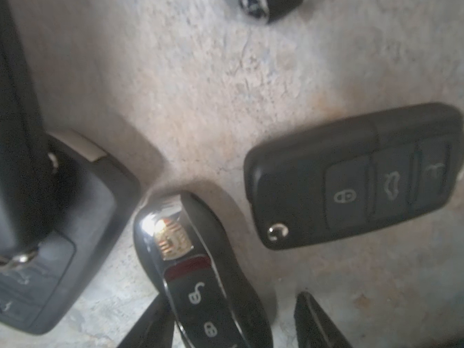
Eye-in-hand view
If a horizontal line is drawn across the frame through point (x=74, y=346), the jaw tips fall above it.
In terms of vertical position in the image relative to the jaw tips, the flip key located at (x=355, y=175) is further up.
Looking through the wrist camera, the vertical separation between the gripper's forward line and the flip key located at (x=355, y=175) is 5.6 centimeters up.
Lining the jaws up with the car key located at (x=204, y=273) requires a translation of 1.0 centimeters left and 2.5 centimeters up.
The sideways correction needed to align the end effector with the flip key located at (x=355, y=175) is 3.5 centimeters right.
